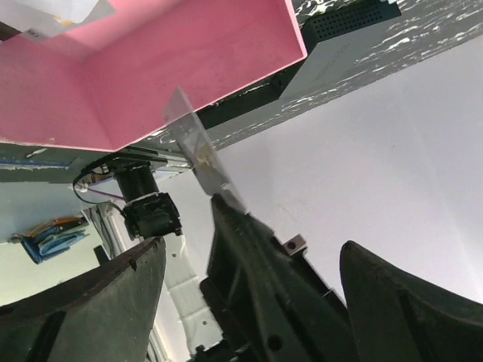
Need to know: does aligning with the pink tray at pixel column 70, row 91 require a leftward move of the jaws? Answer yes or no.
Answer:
yes
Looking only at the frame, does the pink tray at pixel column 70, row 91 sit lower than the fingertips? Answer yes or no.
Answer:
no
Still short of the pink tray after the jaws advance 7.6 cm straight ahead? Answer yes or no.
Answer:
yes
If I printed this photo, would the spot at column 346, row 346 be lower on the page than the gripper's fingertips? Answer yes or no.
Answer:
yes
